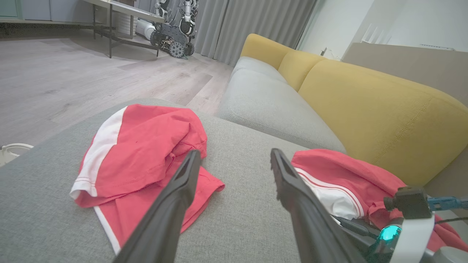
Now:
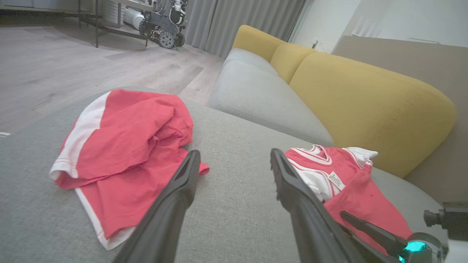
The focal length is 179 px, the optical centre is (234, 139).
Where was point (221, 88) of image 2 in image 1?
[231, 97]
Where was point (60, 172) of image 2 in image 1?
[81, 191]
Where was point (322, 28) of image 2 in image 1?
[330, 35]
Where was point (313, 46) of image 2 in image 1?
[322, 53]
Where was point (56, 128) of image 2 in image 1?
[74, 144]
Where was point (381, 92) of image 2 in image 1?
[395, 101]
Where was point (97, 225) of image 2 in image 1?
[116, 245]
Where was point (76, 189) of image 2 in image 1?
[95, 207]
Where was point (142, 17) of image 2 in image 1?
[153, 28]
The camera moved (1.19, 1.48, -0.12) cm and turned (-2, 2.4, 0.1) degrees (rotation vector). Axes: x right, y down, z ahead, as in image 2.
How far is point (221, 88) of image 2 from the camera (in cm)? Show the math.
In image 1: (231, 97)
Lens distortion: small
With the camera's turn undone = (231, 97) rotated by (2, -2.4, -0.1) degrees = (223, 90)
Disparity in x = 223 − 221 = 2 px, too small to triangulate
Depth ≈ 80.9 cm
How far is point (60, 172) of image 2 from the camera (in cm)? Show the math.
In image 1: (81, 191)
Lens distortion: too large to triangulate
Depth ≈ 18.0 cm
